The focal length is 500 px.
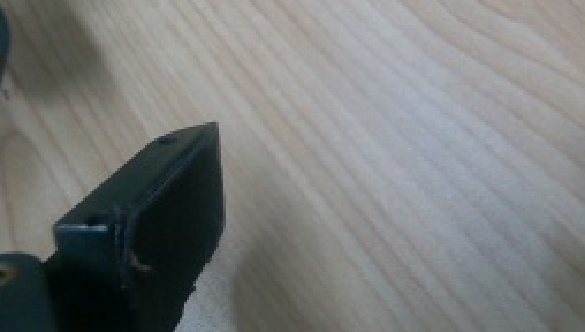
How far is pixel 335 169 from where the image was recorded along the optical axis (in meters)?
0.120

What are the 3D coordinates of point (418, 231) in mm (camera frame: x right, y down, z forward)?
(28, 15, 109)

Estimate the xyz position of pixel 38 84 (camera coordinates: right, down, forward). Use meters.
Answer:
(-0.067, -0.022, 0.143)

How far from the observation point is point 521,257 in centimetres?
10.3

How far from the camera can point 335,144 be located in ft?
0.403

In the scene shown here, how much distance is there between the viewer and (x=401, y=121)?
0.123 metres

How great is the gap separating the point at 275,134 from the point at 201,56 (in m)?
0.034

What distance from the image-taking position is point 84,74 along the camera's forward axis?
14.3 cm

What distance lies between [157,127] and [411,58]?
0.224 ft

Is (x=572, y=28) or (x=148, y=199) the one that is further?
(x=572, y=28)

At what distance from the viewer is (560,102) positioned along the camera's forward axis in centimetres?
11.9

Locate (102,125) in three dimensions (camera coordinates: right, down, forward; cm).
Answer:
(-4.7, -1.1, 13.4)

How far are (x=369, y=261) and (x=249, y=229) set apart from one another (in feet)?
0.091

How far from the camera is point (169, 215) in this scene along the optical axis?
0.070 metres

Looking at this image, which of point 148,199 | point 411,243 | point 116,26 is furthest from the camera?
point 116,26

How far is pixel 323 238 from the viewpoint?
0.367 feet

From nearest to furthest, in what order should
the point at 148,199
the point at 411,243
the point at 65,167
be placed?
the point at 148,199 → the point at 411,243 → the point at 65,167

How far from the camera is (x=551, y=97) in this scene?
120mm

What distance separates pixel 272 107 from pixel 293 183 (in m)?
0.023

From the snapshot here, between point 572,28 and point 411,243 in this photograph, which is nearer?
point 411,243

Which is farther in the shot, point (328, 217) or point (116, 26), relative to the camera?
point (116, 26)

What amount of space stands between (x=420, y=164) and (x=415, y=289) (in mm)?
30

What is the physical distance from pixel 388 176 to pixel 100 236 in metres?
0.073
